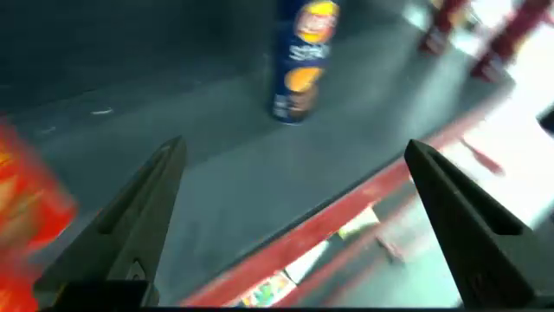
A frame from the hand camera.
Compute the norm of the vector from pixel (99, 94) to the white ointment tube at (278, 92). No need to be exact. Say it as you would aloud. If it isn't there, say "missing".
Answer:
missing
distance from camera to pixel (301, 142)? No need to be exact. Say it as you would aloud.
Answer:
forty-one centimetres
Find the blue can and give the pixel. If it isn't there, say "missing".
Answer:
(299, 69)
